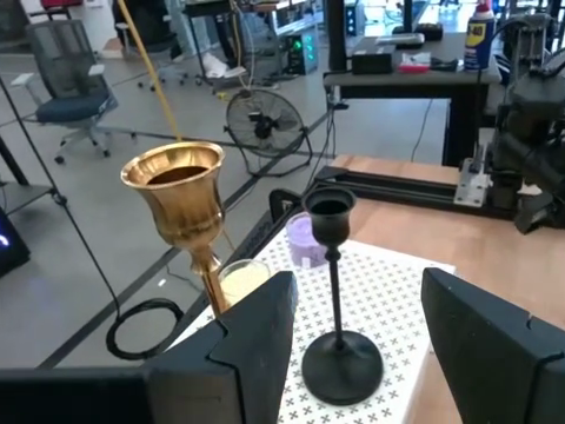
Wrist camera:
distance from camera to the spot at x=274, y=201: 0.82m
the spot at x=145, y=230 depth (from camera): 2.36m
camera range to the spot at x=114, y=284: 1.98m
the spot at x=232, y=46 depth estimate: 4.60m
